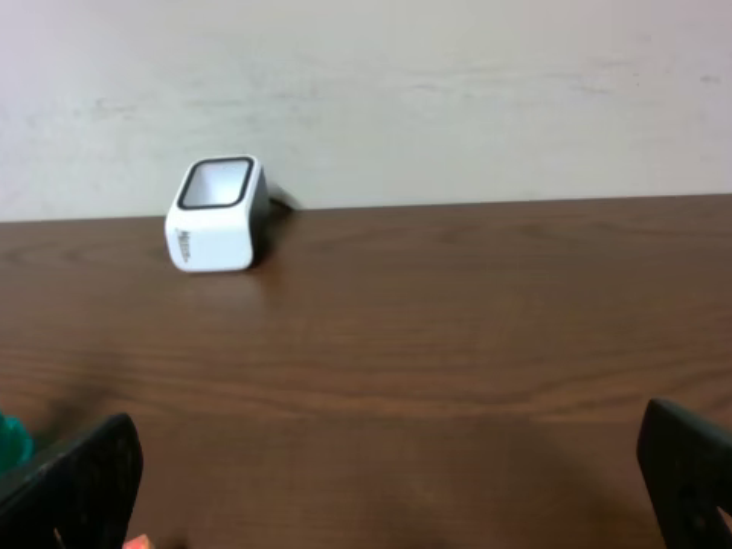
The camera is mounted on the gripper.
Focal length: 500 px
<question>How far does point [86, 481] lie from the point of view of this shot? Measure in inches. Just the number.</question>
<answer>3.1</answer>
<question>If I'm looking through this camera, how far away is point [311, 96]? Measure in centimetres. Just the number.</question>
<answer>55.5</answer>
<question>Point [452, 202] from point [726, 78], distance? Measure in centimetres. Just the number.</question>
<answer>30.4</answer>
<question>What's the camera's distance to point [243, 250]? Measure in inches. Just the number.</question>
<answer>19.3</answer>
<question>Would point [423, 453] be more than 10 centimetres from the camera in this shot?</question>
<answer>yes</answer>
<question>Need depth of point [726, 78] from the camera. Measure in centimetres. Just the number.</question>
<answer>48.7</answer>
